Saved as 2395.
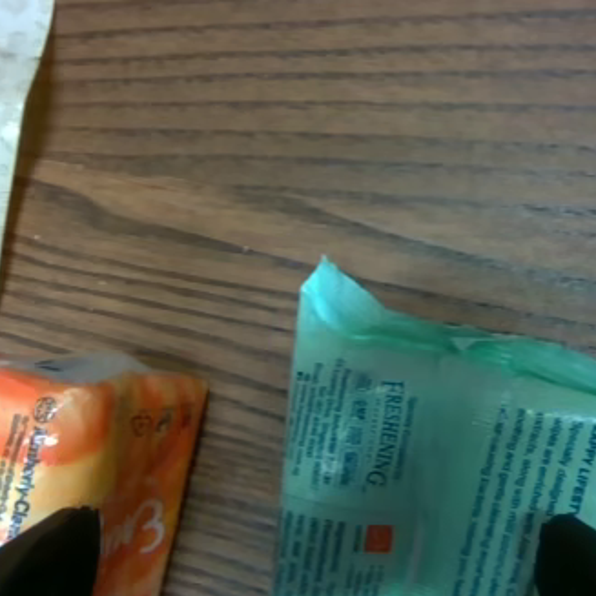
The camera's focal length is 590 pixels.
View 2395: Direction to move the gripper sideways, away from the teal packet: left.
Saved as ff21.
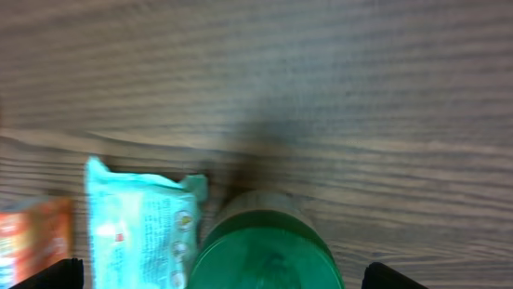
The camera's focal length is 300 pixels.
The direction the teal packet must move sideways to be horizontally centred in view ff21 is right.
